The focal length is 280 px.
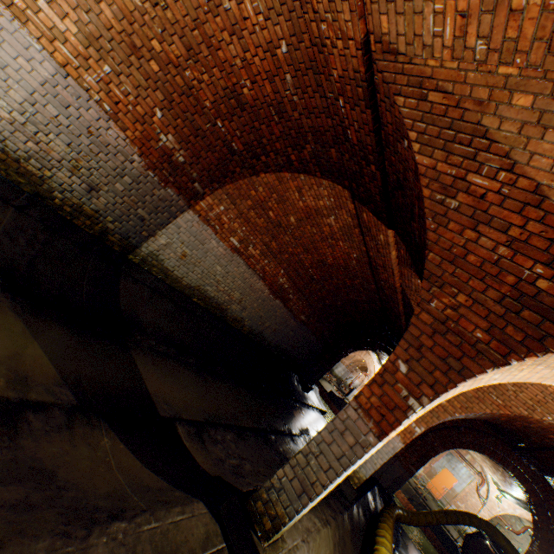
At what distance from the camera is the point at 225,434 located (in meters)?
4.89

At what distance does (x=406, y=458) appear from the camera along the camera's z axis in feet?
33.6

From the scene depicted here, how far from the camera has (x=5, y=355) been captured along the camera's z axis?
284 centimetres

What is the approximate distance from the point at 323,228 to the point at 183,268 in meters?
3.50

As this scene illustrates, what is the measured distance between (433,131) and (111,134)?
14.5ft

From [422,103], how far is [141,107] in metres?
3.91

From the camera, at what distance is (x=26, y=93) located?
355 centimetres

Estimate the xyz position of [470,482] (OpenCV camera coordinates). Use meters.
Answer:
(13.84, 14.70, 19.81)

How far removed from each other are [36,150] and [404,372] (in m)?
5.60

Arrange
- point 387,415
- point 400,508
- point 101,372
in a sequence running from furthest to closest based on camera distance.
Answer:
point 400,508 > point 101,372 > point 387,415

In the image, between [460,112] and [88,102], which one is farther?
[88,102]

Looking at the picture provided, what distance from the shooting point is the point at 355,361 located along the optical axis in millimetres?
32969

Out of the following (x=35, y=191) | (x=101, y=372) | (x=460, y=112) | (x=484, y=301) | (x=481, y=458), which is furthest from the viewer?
(x=481, y=458)

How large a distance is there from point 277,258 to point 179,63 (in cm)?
479

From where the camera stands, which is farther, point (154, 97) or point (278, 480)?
point (154, 97)

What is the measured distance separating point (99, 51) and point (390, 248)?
18.0 feet

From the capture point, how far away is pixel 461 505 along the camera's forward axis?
64.1 ft

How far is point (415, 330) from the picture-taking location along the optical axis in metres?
3.02

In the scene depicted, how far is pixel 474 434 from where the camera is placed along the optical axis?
9.76 m

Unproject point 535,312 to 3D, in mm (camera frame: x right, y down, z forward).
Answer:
(2199, 298, 2357)

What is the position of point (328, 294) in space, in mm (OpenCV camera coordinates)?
(1865, 643, 10031)

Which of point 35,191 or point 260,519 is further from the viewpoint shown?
point 35,191

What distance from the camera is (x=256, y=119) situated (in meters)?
4.68
